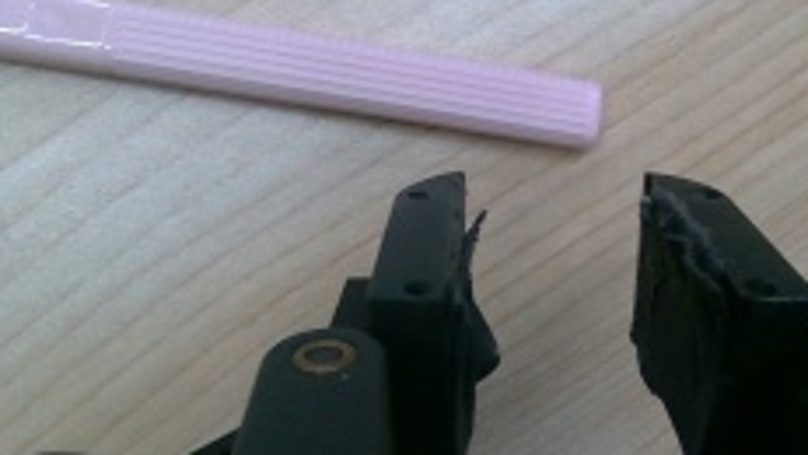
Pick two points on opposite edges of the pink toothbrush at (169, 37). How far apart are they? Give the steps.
Physical span ≈ 1.2 cm
Opposite edges: (163, 81), (174, 12)
Span in pixels = √((174 − 163)² + (81 − 12)²) = 70 px
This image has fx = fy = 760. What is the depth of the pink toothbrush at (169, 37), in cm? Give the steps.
Distance from the camera = focal length × physical span / span in pixels = 760 × 1.2 / 70 = 13.0 cm
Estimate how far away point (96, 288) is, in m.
0.127
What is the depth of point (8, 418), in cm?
12.4
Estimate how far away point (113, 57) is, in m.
0.125
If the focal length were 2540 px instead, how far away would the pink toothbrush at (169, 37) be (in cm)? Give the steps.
Distance from the camera = focal length × physical span / span in pixels = 2540 × 1.2 / 70 = 43.5 cm
